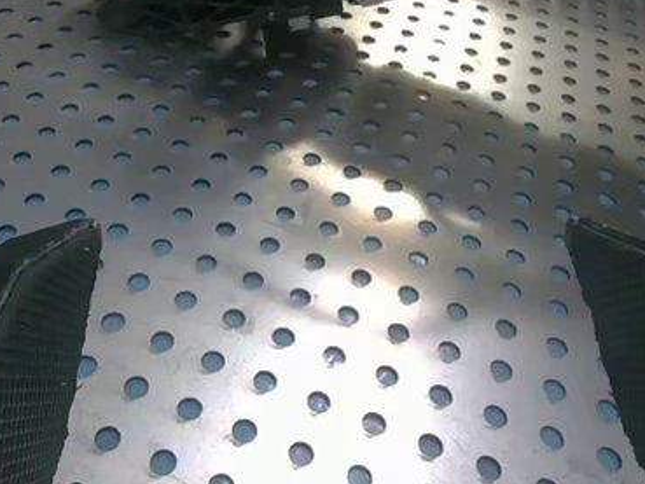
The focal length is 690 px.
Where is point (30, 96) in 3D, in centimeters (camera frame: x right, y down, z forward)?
(-11.1, -5.5, 25.0)

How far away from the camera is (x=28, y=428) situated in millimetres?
74

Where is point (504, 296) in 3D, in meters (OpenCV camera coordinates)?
(0.055, 0.016, 0.220)

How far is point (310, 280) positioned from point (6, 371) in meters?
0.15

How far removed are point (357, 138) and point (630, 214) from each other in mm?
100

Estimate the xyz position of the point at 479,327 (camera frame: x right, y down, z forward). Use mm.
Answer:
(46, 25, 211)

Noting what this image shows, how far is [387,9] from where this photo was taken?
0.33 meters

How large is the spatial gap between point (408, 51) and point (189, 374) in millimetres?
186

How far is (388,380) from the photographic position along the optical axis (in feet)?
0.64

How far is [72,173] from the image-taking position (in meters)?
0.23

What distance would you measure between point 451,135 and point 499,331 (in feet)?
0.29

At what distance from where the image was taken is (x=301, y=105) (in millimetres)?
272

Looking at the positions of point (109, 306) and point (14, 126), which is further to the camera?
point (14, 126)

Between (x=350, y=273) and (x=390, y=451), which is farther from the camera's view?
(x=350, y=273)

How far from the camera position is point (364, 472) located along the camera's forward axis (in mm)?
176

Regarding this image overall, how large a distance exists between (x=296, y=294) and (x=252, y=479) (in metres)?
0.06

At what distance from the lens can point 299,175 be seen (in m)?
0.24

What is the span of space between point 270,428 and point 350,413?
22 mm

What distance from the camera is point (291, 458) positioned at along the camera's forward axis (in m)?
0.17

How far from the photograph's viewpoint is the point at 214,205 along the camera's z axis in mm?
227
